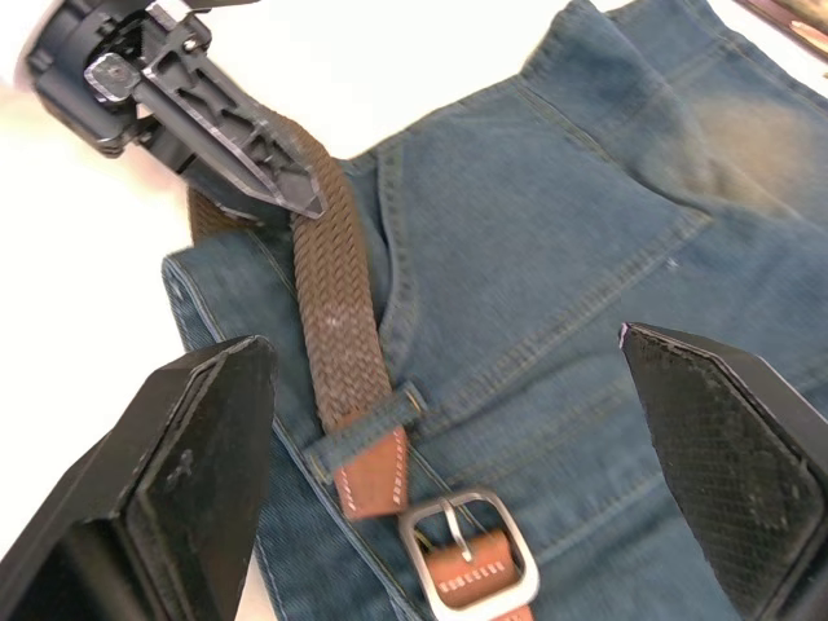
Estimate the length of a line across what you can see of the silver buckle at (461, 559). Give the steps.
Physical span ≈ 3.6 cm
Opposite edges: (420, 577), (521, 534)
Span in pixels = √((521 − 420)² + (577 − 534)²) = 110 px
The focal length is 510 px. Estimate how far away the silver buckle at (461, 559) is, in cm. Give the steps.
Distance from the camera = focal length × physical span ÷ span in pixels = 510 × 3.6 ÷ 110 = 16.7 cm
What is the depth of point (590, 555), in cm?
19.0
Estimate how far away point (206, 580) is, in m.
0.064
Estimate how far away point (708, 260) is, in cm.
27.1
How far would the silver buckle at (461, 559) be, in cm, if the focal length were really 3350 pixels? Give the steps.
Distance from the camera = focal length × physical span ÷ span in pixels = 3350 × 3.6 ÷ 110 = 109.6 cm
